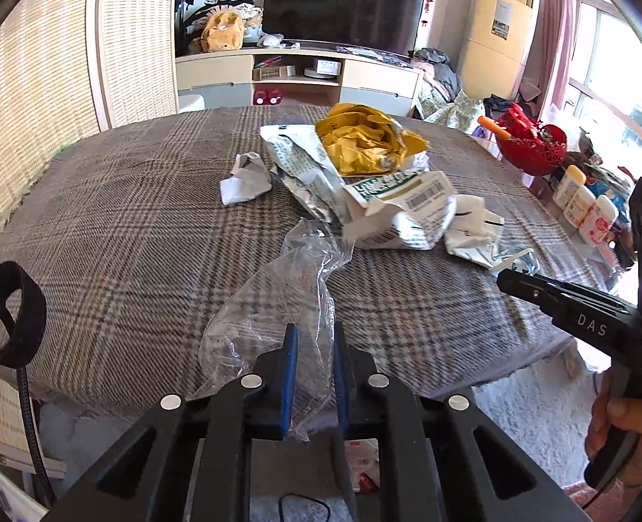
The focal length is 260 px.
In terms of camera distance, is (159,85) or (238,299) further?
(159,85)

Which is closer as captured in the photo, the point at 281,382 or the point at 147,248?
the point at 281,382

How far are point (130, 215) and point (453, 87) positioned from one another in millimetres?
1993

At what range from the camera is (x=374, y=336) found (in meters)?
0.166

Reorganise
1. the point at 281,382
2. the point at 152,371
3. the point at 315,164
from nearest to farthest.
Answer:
the point at 281,382 < the point at 152,371 < the point at 315,164

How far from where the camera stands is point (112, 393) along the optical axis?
11.2 cm

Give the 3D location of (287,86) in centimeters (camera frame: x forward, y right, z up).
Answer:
(135.6, -20.3, 107.3)

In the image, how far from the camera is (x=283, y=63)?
1.233 meters

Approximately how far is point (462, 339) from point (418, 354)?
0.135ft

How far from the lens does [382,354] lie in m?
0.158

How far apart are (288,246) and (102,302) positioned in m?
0.161

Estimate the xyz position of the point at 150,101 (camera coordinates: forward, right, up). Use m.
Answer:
(0.648, -0.593, 0.561)

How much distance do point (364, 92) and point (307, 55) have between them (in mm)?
404

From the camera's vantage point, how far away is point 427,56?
1296 millimetres

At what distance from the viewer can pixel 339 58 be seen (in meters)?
1.166

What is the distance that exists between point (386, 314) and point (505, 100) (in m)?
1.912

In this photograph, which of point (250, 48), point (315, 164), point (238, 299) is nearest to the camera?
point (238, 299)

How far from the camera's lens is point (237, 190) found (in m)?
0.229

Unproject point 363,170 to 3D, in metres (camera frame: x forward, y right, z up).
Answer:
(0.274, 0.047, 0.099)

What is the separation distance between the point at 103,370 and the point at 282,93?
5.516ft

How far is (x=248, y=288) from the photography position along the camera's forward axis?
0.584ft

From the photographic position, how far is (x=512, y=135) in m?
0.451

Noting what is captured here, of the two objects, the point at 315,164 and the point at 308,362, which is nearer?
the point at 308,362
